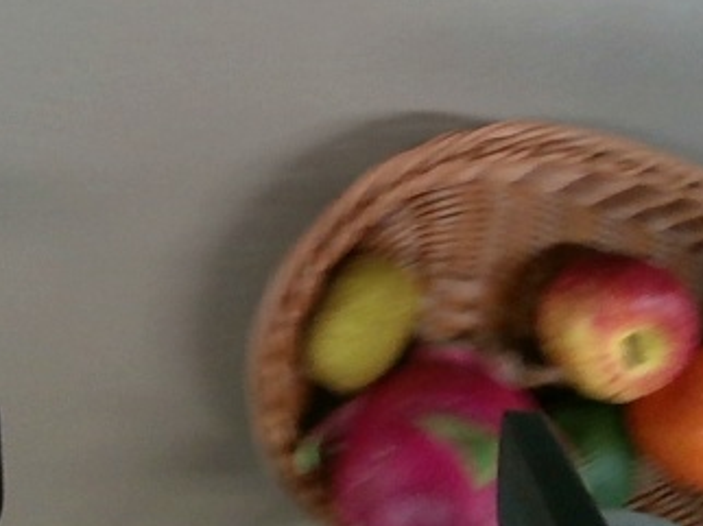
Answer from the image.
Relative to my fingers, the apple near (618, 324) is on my right.
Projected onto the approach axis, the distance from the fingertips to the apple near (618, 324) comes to 9 in.
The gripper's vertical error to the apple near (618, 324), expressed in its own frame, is 2 in down.
